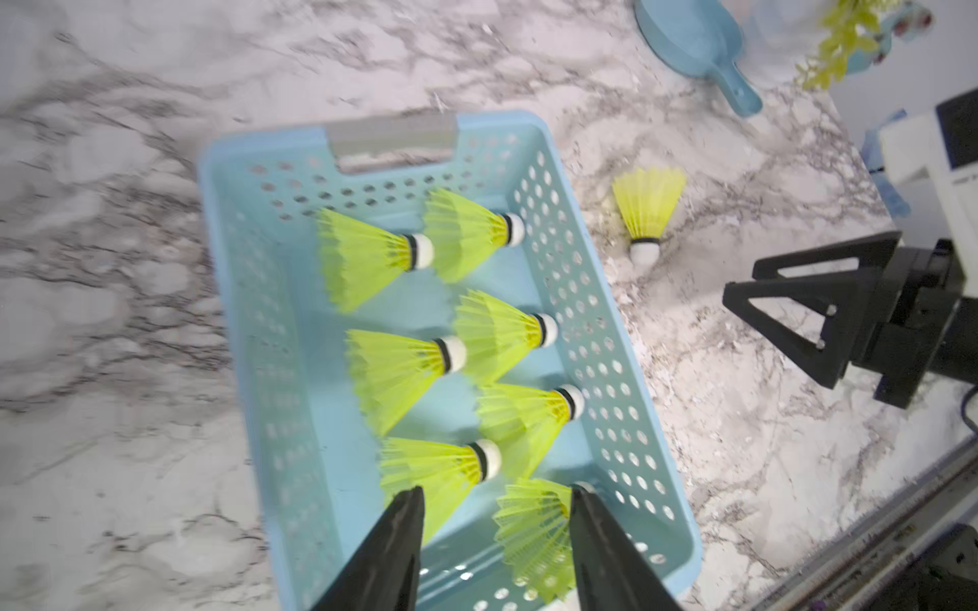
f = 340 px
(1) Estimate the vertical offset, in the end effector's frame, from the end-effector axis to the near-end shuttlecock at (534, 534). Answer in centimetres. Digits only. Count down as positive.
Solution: 14.5
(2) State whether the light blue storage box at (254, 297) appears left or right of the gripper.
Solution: left
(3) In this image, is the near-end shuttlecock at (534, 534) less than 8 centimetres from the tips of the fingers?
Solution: no
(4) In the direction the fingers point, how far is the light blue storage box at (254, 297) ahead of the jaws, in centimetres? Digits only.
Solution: 11.2
